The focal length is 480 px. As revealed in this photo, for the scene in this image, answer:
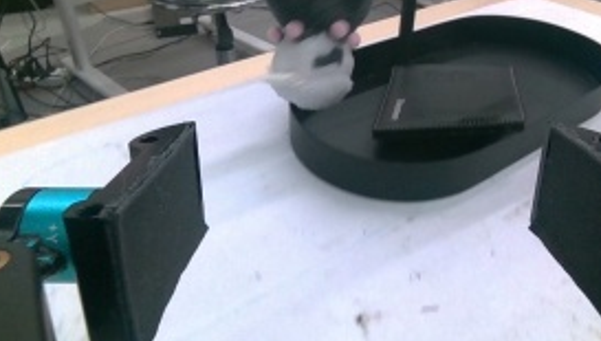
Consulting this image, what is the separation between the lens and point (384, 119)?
323 millimetres

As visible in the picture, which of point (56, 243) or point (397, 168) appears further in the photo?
point (397, 168)

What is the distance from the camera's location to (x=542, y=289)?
23.8 centimetres

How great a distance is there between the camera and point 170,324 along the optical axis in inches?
9.09

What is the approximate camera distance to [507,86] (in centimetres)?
33.6

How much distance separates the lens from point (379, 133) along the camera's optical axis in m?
0.314

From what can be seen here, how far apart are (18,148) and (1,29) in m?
2.213

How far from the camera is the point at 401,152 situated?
33.0 centimetres

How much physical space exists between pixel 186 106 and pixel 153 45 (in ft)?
5.714

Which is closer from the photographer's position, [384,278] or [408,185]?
[384,278]

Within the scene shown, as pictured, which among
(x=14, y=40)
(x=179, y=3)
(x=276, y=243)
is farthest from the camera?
(x=14, y=40)

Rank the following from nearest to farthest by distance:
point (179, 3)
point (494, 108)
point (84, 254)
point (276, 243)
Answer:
point (84, 254)
point (276, 243)
point (494, 108)
point (179, 3)

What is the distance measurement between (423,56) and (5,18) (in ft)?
8.000

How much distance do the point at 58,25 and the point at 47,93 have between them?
1.769 ft

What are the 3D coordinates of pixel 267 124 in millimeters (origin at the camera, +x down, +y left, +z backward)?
(-35, 24, -364)

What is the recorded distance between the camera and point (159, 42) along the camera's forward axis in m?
1.997

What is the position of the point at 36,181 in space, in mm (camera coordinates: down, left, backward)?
(7, 170, -318)

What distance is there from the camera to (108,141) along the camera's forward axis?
352mm

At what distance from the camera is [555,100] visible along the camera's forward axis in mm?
383

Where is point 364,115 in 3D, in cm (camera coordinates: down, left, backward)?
(-4.3, -5.0, -37.0)

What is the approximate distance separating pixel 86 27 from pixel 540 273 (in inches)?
90.07

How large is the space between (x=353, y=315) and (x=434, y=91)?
0.189 metres

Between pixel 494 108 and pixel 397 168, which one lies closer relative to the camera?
pixel 397 168
